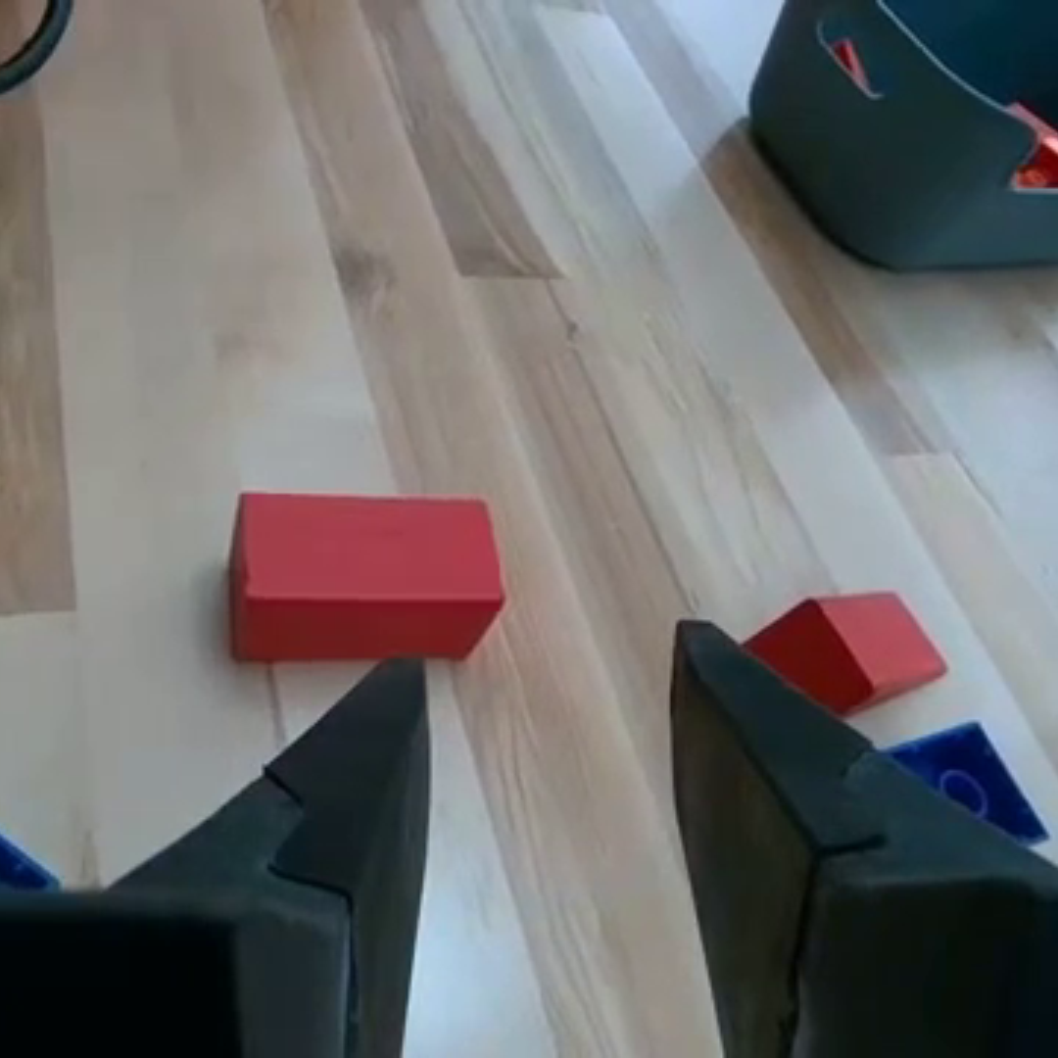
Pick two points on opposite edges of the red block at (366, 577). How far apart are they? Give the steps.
True size ≈ 6.1 cm
Opposite edges: (233, 577), (501, 577)
Size in pixels = 501 − 233 = 268 px
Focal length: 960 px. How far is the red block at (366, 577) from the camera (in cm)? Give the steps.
Depth = focal length × true size / size in pixels = 960 × 6.1 / 268 = 21.9 cm
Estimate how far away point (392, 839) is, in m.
0.076
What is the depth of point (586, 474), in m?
0.290
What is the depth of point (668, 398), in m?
0.319
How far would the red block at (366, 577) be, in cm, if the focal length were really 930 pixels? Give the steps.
Depth = focal length × true size / size in pixels = 930 × 6.1 / 268 = 21.2 cm
